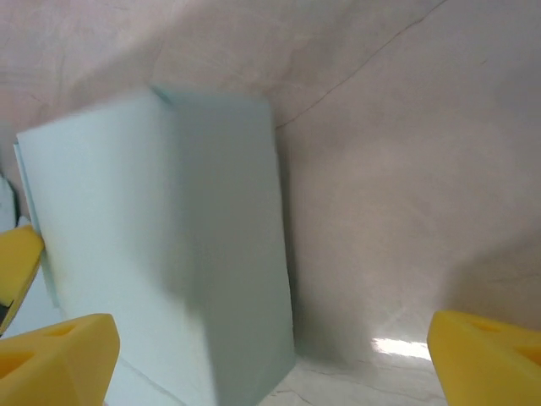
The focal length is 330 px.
- The point at [433, 150] — depth? Give it in cm.
- 9.1 centimetres
- what depth is the point at [385, 335] at
Give it in cm.
- 11.2 centimetres
- distance camera the point at [373, 68]
Give it in cm.
- 9.6 centimetres
